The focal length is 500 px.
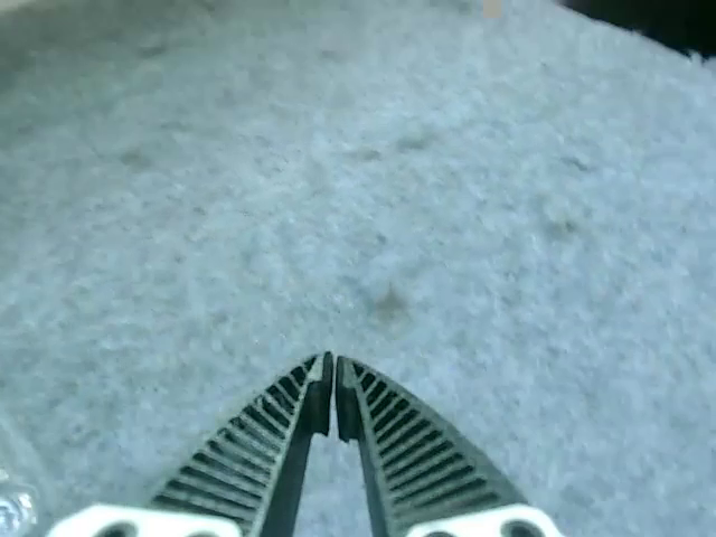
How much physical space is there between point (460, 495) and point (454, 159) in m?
0.214

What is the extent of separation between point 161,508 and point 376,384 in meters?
0.050

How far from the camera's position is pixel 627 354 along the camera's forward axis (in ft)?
0.659

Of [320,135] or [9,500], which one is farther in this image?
[320,135]

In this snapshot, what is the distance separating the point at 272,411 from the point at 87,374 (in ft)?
0.407

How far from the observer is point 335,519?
0.163 m

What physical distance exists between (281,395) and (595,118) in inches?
10.44

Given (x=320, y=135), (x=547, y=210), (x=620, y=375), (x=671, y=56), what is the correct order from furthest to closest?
(x=671, y=56) → (x=320, y=135) → (x=547, y=210) → (x=620, y=375)

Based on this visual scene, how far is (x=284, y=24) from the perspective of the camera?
0.356 metres

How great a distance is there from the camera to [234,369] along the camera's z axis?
194 mm

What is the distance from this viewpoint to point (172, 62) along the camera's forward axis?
324mm

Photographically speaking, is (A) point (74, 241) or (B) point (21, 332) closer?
(B) point (21, 332)

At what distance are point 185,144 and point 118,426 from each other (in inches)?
6.15

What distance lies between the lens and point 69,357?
7.74 inches

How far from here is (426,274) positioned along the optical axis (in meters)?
0.224

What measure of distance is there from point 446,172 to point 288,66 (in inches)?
5.34

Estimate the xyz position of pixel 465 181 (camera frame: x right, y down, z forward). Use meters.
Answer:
(0.049, -0.045, 0.261)

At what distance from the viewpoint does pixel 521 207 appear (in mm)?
250

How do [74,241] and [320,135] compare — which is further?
[320,135]

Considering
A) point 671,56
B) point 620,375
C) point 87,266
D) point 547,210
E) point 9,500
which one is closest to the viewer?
point 9,500

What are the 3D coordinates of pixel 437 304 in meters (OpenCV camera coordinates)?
(0.029, 0.015, 0.214)

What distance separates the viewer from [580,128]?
11.41 inches

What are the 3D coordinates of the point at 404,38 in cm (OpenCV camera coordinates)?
(2.3, -15.8, 34.8)
